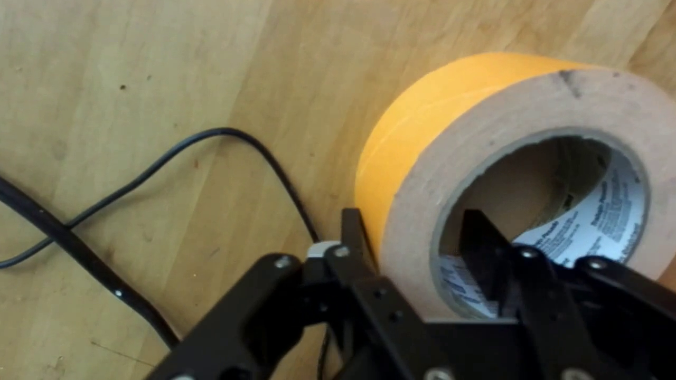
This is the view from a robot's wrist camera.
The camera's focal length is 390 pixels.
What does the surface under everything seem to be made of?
Light-coloured wood
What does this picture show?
A black gripper is at a roll of tape on a wooden surface, with dark cables lying to the left.
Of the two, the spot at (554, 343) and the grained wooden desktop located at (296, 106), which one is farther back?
the grained wooden desktop located at (296, 106)
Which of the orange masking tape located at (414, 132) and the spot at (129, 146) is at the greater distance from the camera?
the spot at (129, 146)
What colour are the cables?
The cables are black.
